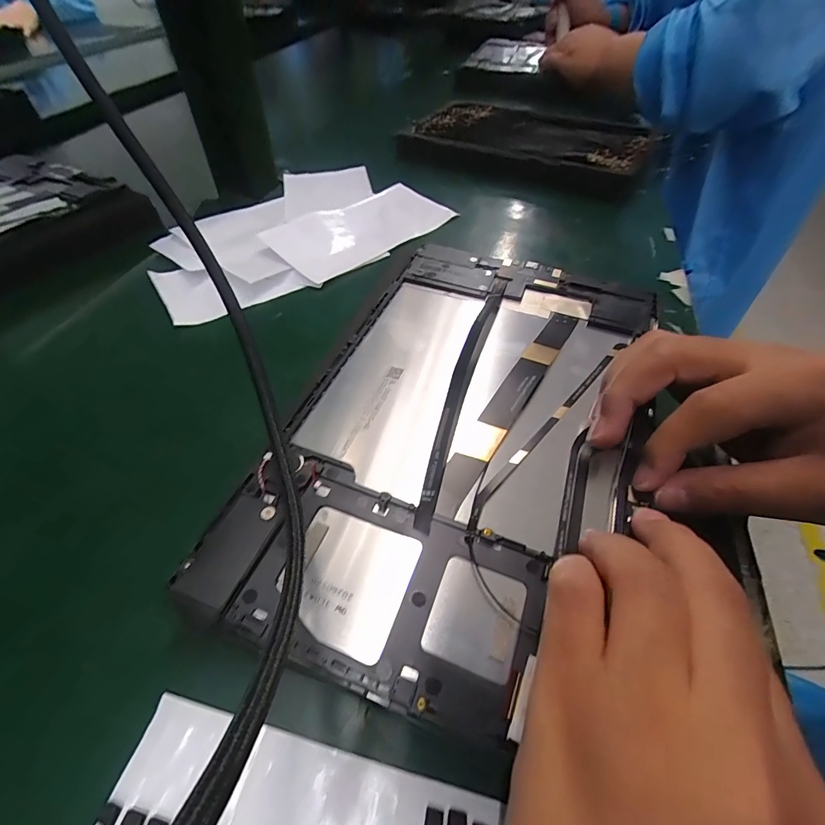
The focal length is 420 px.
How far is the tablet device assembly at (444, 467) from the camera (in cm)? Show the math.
Opposite edges: (544, 264), (332, 683)
Real span ≈ 21.2 cm
Apparent span = √((544 - 332)² + (683 - 264)²) = 470 px
Distance from the camera = focal length · real span / apparent span = 420 · 21.2 / 470 = 18.9 cm
